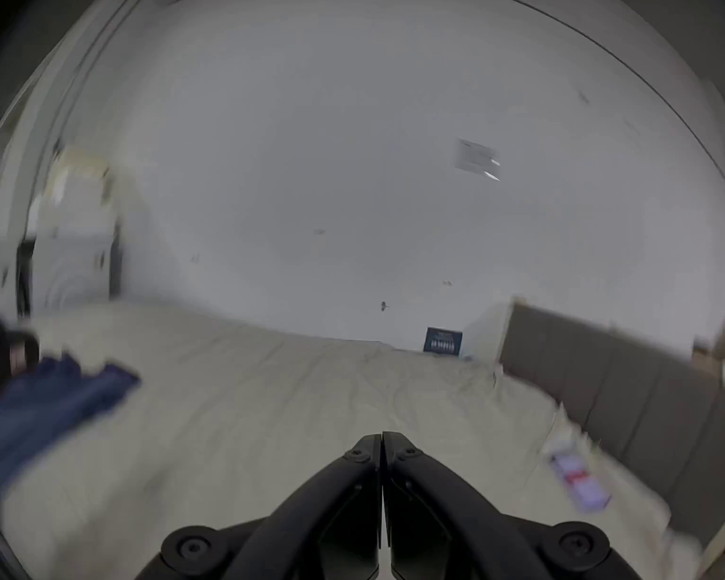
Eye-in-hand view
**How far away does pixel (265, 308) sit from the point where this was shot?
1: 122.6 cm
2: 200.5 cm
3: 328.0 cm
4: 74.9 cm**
1

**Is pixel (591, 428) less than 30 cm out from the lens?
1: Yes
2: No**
2

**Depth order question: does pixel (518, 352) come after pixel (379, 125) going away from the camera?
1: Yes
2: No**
2

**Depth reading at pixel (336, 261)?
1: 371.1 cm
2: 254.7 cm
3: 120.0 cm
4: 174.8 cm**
3

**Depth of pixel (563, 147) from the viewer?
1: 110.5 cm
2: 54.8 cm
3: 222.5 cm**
1

